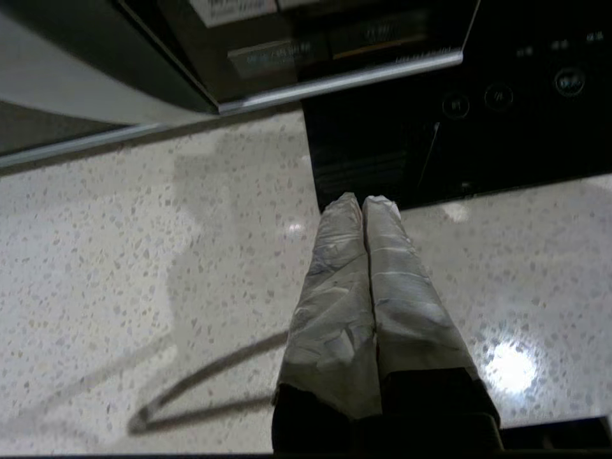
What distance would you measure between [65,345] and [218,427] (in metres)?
0.090

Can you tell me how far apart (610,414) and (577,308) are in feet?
0.147

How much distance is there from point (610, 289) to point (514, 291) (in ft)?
0.128

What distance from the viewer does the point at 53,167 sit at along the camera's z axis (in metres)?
0.228

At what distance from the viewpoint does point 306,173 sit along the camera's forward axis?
0.664ft

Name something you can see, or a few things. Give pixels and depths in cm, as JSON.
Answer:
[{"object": "hob", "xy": [517, 127], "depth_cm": 18.2}]

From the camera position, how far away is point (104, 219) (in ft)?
0.717

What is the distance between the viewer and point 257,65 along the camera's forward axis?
14.8 centimetres

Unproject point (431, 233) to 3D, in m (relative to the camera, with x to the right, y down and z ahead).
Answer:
(0.056, 0.001, 0.187)

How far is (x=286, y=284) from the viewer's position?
0.197 metres

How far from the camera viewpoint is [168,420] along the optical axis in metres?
0.199

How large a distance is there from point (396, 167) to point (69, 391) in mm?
194

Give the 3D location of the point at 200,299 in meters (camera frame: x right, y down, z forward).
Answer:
(-0.051, 0.034, 0.203)

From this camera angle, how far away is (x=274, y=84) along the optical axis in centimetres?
16.3

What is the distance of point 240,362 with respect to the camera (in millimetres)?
196
